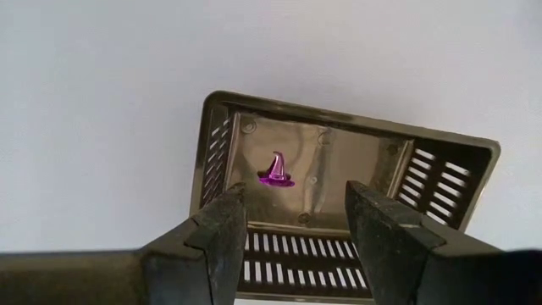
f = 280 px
For the fingertips to be even with the black bin located at (440, 157), the arm must advance 6.2 centimeters.
